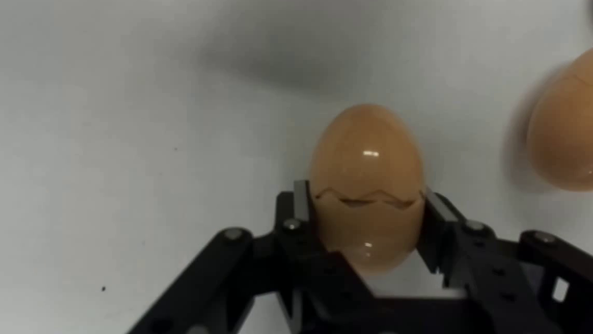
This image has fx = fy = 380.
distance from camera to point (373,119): 0.146 m
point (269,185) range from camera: 0.173 m
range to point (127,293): 0.178 m
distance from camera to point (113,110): 0.170 m
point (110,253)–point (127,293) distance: 0.021 m
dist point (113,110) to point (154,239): 0.062 m
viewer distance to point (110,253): 0.176 m
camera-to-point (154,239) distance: 0.175 m
